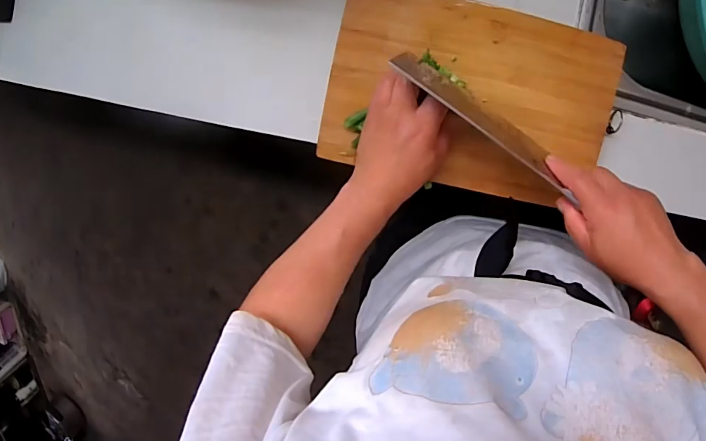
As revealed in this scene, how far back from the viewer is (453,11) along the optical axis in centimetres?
40.8

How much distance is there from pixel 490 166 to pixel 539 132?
2.56 inches

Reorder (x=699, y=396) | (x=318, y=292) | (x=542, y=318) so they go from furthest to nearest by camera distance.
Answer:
(x=318, y=292), (x=542, y=318), (x=699, y=396)

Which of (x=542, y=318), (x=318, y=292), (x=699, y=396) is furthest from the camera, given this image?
(x=318, y=292)

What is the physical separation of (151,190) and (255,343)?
125.6 cm

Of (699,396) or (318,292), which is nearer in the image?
(699,396)

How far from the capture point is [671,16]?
529 millimetres

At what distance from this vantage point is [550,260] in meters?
0.397

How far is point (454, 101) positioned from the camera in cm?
38.7

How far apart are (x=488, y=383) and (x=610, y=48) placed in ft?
1.239

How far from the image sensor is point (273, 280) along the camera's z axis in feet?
1.334

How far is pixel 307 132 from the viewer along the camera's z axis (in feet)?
1.578

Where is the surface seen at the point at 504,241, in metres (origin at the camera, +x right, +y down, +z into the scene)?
(0.133, 0.020, 0.379)

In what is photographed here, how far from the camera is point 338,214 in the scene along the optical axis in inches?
16.16

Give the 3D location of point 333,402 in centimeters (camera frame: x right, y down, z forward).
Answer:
(-1.7, 11.7, 27.0)

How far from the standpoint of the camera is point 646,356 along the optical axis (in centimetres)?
23.4

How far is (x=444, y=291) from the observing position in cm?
33.0

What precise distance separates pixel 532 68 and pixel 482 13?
0.079m

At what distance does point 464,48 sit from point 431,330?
29.0 centimetres

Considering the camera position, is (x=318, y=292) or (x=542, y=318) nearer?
(x=542, y=318)

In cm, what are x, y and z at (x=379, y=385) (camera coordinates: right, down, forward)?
(1.3, 9.8, 25.2)

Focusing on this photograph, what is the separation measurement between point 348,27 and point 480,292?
0.299m
